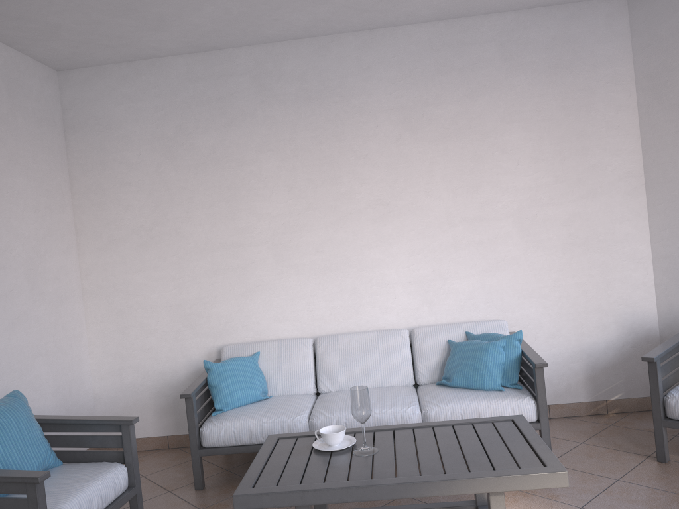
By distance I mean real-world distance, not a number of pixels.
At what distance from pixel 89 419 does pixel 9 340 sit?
88 cm

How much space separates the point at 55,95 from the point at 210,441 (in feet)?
9.07

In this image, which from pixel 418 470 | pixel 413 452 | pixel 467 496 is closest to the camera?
pixel 418 470

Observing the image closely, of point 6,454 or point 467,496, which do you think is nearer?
point 6,454

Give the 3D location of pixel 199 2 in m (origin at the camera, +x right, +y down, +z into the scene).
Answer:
(-0.83, -1.49, 3.48)

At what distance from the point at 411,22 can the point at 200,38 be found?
1.47m

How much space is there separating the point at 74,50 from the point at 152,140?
30.5 inches

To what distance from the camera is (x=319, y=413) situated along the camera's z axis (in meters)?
3.55

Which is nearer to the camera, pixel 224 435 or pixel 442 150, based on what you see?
pixel 224 435

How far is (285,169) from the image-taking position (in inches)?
169

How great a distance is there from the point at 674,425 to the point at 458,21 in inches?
115

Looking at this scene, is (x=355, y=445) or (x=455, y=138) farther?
(x=455, y=138)

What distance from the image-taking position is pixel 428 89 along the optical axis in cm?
419

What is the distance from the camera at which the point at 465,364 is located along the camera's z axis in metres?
3.69

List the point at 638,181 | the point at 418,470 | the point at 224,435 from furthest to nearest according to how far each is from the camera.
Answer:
the point at 638,181, the point at 224,435, the point at 418,470

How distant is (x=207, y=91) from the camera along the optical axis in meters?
4.32

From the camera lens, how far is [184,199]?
435cm

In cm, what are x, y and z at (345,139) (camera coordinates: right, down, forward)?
(5, -83, 425)

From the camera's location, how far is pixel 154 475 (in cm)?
389

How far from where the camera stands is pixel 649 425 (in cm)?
386

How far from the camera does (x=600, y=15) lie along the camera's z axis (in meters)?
4.10

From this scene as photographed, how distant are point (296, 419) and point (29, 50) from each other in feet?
9.85

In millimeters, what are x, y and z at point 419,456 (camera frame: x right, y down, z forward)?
(335, 849, 2465)
